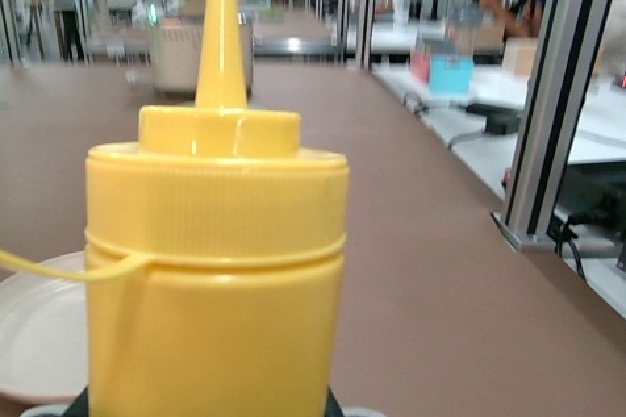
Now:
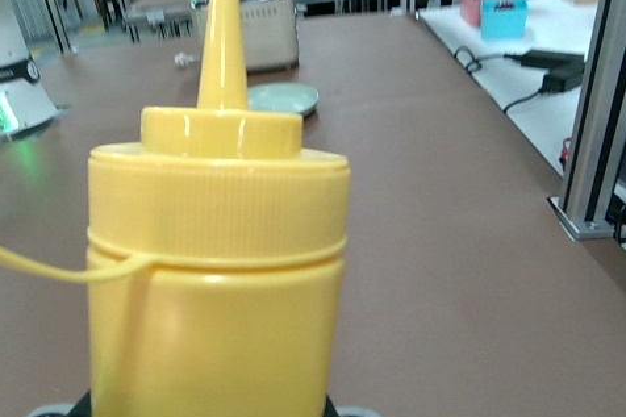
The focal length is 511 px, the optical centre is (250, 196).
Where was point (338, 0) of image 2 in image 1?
[297, 54]
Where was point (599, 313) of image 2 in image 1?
[542, 315]
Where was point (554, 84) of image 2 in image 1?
[496, 128]
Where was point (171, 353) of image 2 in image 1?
moved
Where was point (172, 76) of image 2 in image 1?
[123, 91]
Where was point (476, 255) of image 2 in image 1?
[418, 258]
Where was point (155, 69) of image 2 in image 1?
[106, 85]
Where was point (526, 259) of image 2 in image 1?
[469, 264]
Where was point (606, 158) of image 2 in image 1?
[549, 168]
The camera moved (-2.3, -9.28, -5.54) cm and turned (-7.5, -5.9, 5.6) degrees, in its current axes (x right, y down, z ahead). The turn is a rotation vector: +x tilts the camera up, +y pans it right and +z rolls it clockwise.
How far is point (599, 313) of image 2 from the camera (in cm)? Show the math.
Match in image 1: (542, 315)
Lens distortion: small
Without the rotation = (542, 315) rotated by (7.5, 5.9, -5.6) degrees = (618, 219)
Disparity in y = 219 - 313 = -94 px
Pixels from centre = 219 - 196 = 23 px
Depth = (focal length · move down - pixels from centre · move ahead) / disparity = (511 · (-9.28) - 23 · (-5.54)) / (-94) = (-4742.08 - (-127.42)) / (-94) = -4614.66 / (-94) = 49.1 cm
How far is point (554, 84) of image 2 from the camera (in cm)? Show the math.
Match in image 1: (496, 128)
Lens distortion: small
Without the rotation = (496, 128) rotated by (7.5, 5.9, -5.6) degrees = (561, 23)
Disparity in y = 23 - 84 = -61 px
Pixels from centre = 23 - 196 = -173 px
Depth = (focal length · move down - pixels from centre · move ahead) / disparity = (511 · (-9.28) - (-173) · (-5.54)) / (-61) = (-4742.08 - 958.42) / (-61) = -5700.5 / (-61) = 93.5 cm
